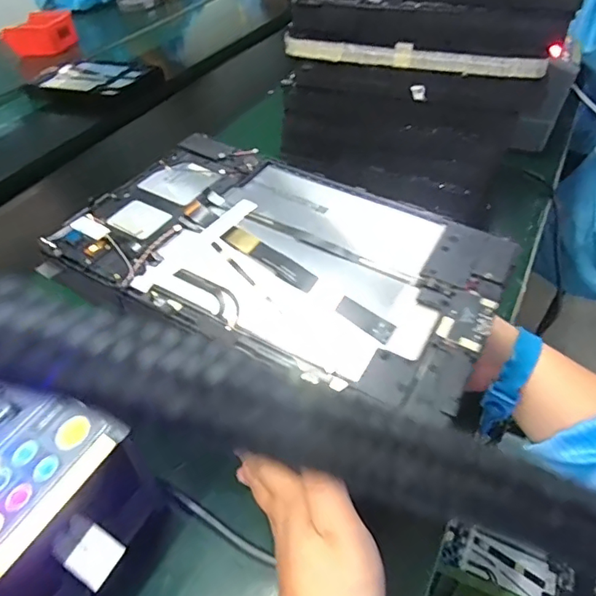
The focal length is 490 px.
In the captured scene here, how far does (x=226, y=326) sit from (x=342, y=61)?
357 mm

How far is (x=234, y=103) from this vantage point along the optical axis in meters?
1.445

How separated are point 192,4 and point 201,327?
195.6cm

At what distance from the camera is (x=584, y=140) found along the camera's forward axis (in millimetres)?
994

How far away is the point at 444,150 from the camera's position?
20.28 inches

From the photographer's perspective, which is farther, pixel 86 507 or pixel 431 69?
pixel 431 69

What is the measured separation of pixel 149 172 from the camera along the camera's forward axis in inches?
12.95

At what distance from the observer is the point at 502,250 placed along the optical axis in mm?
276

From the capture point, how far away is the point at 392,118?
51.0cm

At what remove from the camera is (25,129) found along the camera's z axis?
96.9 cm

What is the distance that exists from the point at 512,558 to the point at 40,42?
4.974 feet

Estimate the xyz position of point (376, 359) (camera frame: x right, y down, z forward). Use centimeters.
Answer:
(3.7, 2.9, 22.9)

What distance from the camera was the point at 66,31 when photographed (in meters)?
1.234

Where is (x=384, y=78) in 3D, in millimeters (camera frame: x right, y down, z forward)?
(86, -217, 485)

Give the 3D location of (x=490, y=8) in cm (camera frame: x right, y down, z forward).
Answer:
(16.3, -24.5, 41.5)

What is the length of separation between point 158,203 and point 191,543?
23.2 cm

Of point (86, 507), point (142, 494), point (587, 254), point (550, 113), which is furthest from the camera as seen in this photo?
point (587, 254)

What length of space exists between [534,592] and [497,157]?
71.3 centimetres

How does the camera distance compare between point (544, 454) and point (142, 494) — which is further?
point (544, 454)

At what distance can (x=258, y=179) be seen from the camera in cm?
32.7

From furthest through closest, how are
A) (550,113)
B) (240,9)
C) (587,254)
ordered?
(240,9) → (587,254) → (550,113)

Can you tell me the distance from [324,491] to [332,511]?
1.1 cm
